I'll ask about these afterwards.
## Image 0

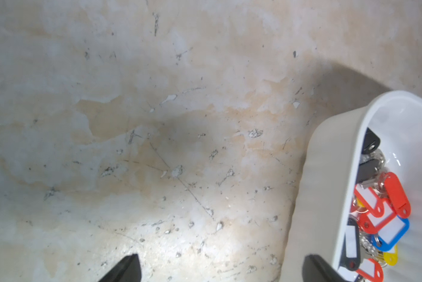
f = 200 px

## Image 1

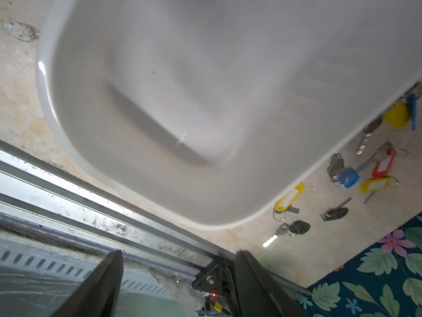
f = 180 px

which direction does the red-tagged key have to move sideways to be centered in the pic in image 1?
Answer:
Left.
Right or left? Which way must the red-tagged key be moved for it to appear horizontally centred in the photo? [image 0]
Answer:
Left.
